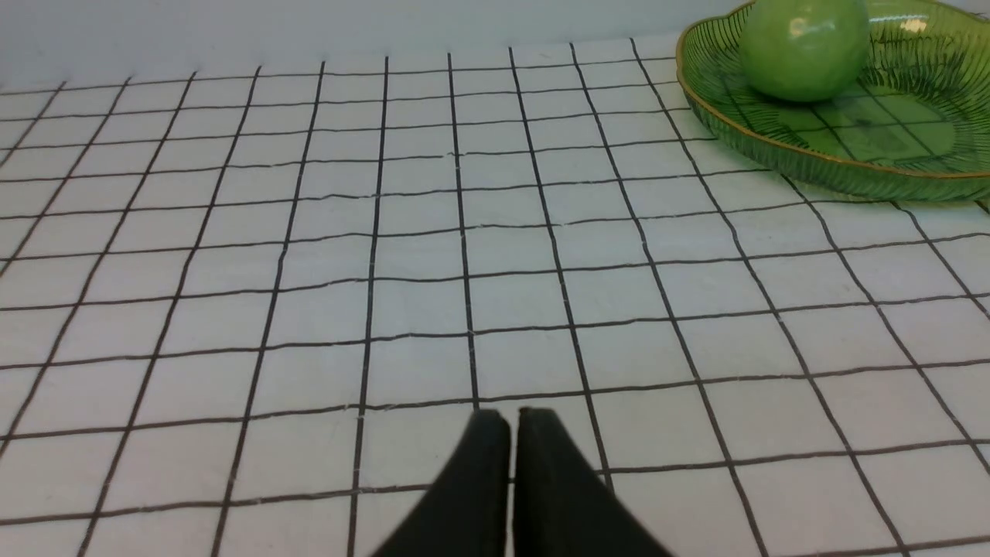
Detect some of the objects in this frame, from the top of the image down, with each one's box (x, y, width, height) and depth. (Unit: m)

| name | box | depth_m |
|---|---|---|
| green plate | [677, 0, 313, 201] | 0.432 |
| green round fruit | [739, 0, 131, 102] | 0.426 |

